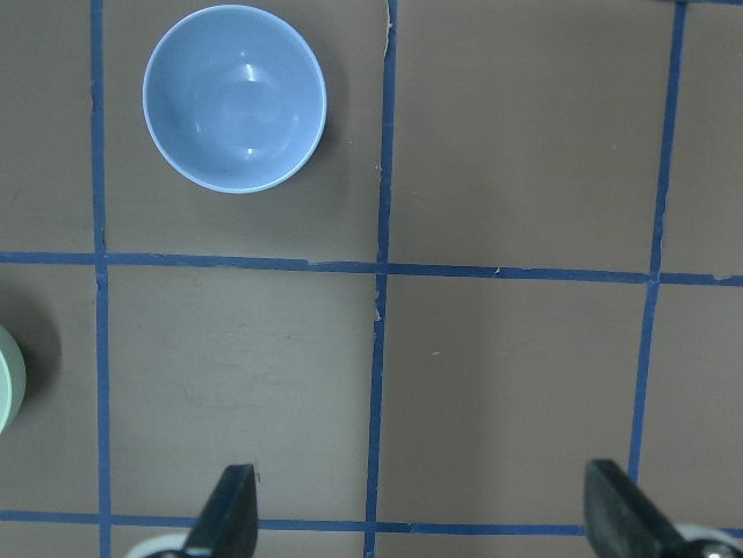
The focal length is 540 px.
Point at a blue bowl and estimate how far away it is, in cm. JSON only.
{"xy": [236, 101], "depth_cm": 44.3}
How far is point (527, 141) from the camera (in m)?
0.461
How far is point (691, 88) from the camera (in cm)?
46.0
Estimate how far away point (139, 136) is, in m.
0.452
